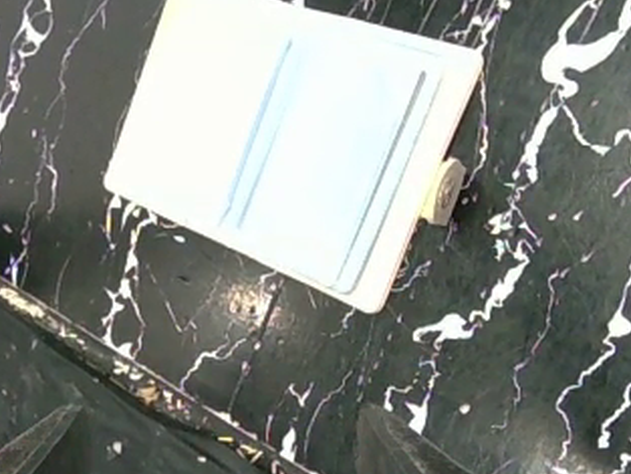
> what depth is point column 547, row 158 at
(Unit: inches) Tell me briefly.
That's 11.3 inches.
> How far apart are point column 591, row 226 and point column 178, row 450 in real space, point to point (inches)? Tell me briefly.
7.9 inches or so.
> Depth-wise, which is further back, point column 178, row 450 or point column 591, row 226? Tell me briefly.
Point column 178, row 450 is the more distant one.
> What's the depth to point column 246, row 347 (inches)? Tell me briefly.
Depth: 13.4 inches.
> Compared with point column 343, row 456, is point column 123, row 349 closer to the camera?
No
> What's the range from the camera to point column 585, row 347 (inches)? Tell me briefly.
It's 10.8 inches away.
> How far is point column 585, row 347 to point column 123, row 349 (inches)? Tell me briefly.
About 8.3 inches, straight-line.
